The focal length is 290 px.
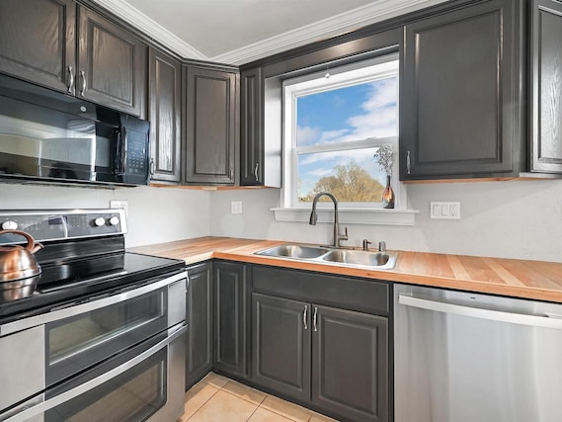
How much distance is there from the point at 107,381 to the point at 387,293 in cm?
130

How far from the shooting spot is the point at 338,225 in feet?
6.79

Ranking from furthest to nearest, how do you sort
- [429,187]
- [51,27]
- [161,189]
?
1. [161,189]
2. [429,187]
3. [51,27]

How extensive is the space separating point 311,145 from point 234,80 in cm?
79

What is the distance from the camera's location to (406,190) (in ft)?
6.40

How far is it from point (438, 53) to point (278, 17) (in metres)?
1.17

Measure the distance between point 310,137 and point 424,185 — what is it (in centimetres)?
96

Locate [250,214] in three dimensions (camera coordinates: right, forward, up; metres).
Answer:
(-0.28, 2.56, -0.03)

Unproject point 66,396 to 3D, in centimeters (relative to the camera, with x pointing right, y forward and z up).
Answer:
(-78, 103, -68)

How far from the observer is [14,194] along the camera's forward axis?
1458 mm

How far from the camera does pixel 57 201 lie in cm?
165

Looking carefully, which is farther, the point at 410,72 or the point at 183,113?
the point at 183,113

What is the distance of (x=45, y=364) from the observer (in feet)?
3.23

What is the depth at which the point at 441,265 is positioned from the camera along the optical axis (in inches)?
59.9

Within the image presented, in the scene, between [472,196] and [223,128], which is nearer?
[472,196]

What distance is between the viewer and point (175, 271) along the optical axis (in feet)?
5.03

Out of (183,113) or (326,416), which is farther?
(183,113)

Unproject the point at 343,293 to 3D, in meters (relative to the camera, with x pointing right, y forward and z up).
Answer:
(0.33, 1.51, -0.43)

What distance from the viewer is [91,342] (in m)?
1.14

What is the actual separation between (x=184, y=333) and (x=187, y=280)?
293 mm

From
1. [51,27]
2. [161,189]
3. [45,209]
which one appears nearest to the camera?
[51,27]

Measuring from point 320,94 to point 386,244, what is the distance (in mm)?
1305

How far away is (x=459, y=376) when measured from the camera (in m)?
1.26
